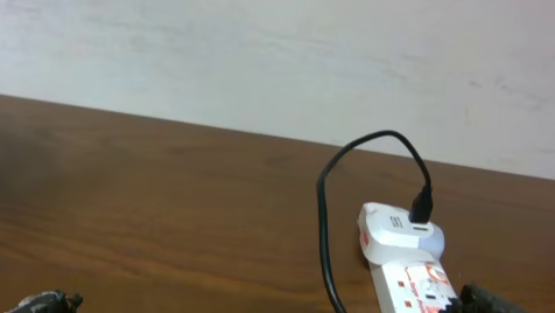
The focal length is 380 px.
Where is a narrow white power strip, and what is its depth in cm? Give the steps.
Position in the image: (402, 245)
Edge pixels: (380, 307), (453, 292)
Span in the image = √((453 − 380)² + (307 − 292)²) = 75 px
Actual span ≈ 6.4 cm
Depth = focal length × actual span / span in the image = 380 × 6.4 / 75 = 32.4 cm
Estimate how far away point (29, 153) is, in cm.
48.3
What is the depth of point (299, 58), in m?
0.56
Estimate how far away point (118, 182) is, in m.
0.45
